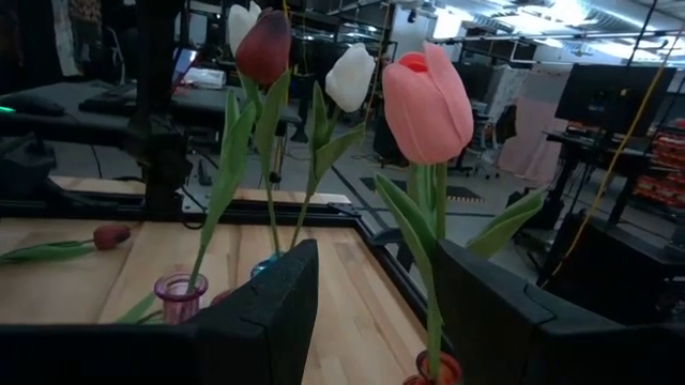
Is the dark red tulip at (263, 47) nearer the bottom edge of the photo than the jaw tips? No.
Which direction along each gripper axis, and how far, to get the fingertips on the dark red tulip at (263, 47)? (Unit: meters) 0.062 meters left, 0.065 meters up and 0.137 meters forward.
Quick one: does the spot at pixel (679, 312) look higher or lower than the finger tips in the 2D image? Lower.
